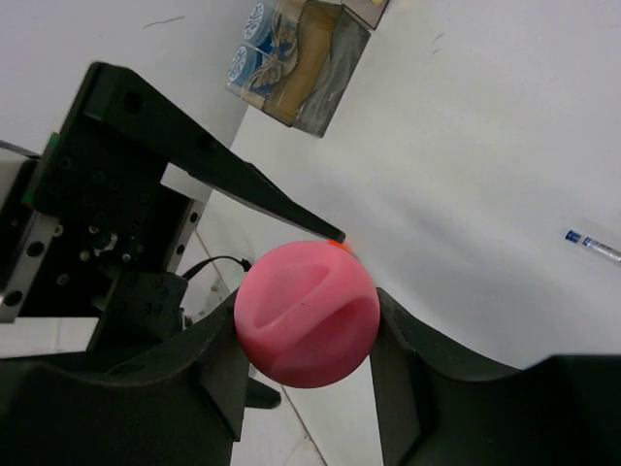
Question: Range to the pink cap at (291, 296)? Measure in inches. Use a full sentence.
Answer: The distance between the lens and the pink cap at (291, 296) is 4.3 inches.

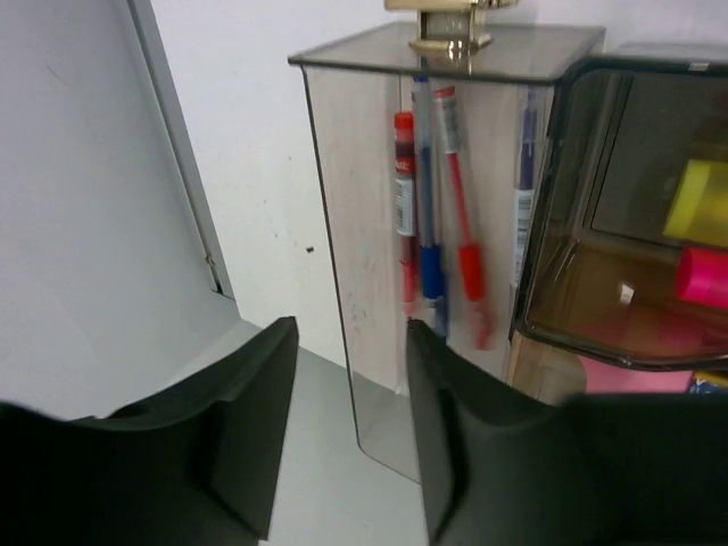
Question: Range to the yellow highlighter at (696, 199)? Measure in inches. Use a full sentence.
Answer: The distance between the lens and the yellow highlighter at (696, 199) is 5.3 inches.

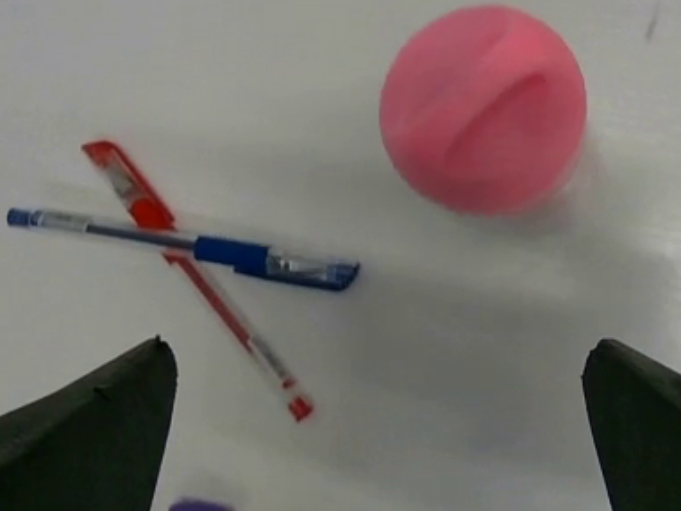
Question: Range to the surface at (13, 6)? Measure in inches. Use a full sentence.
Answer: The distance between the lens and the surface at (13, 6) is 13.0 inches.

